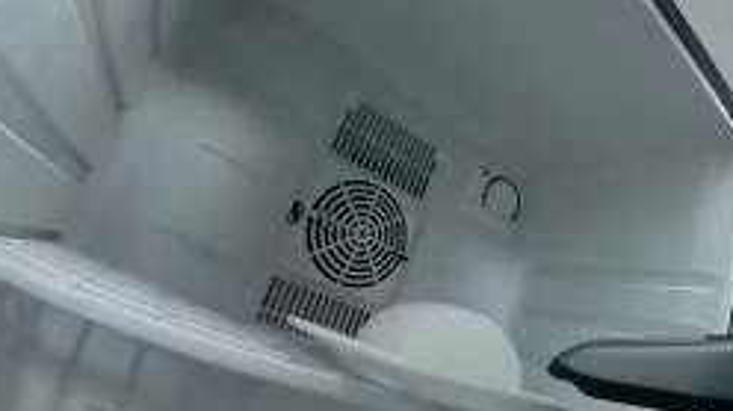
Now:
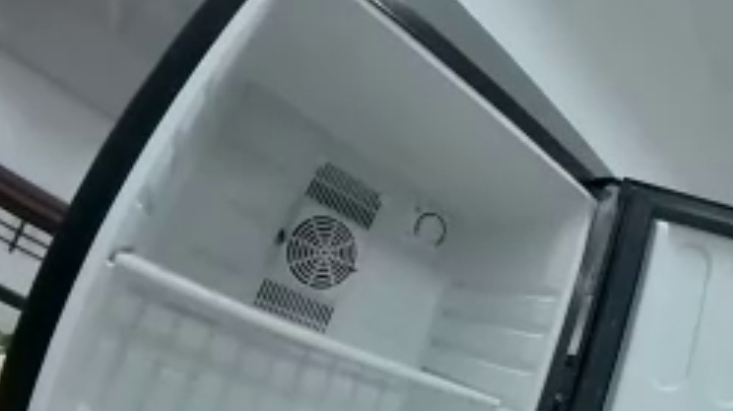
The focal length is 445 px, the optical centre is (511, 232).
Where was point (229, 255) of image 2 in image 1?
[219, 242]
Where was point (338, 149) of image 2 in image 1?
[375, 83]
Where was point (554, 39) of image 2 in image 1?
hidden
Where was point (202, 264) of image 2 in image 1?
[175, 256]
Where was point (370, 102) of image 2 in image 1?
out of view
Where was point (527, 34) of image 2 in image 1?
out of view
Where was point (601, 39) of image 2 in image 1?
hidden
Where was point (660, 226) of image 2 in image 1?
out of view
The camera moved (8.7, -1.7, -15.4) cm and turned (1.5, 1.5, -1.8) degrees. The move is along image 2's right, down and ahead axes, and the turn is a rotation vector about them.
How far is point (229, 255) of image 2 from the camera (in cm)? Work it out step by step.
In image 1: (219, 242)
Lens distortion: too large to triangulate
Estimated depth ≈ 41.2 cm
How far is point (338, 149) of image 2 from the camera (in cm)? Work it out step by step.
In image 1: (375, 83)
Lens distortion: too large to triangulate
Estimated depth ≈ 49.8 cm
